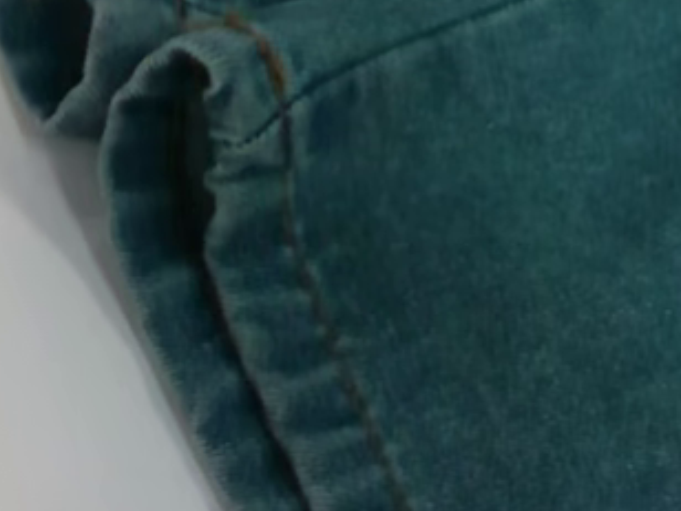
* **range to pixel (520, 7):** 0.275 m
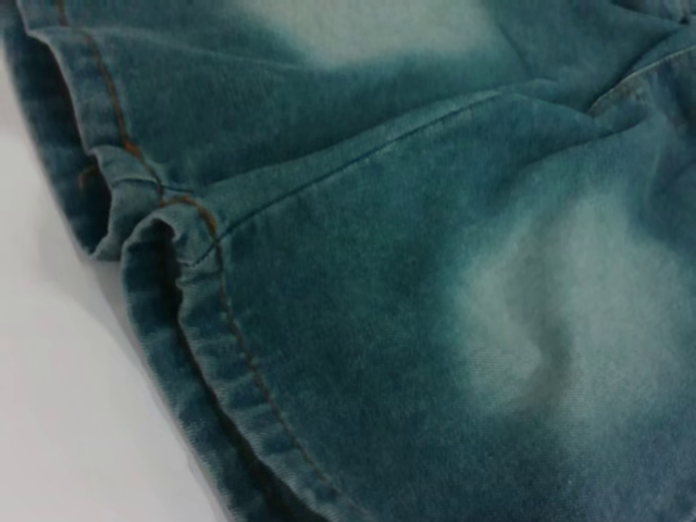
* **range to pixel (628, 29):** 0.430 m
